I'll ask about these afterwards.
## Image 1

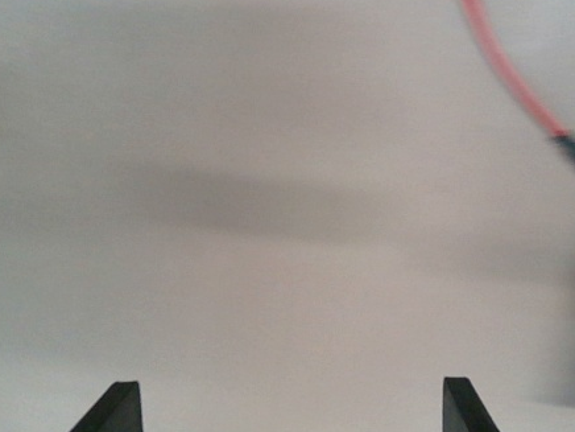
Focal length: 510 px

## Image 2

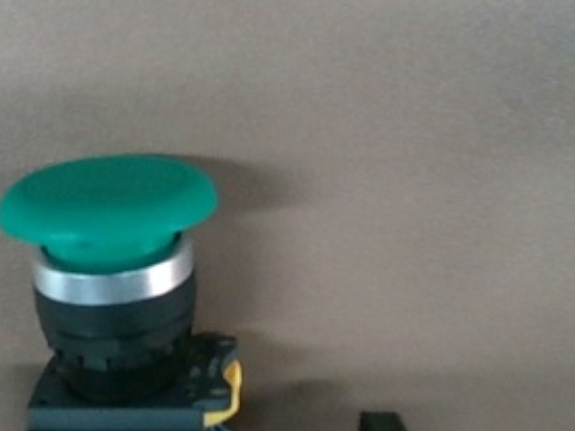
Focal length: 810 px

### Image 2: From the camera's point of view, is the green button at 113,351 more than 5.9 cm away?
Yes

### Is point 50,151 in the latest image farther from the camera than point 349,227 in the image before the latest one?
No

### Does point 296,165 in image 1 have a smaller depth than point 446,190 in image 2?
No

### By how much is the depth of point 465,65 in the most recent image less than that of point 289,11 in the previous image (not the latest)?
10.3 cm

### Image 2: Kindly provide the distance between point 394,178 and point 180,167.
4.1 cm

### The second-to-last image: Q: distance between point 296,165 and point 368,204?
4.8 cm

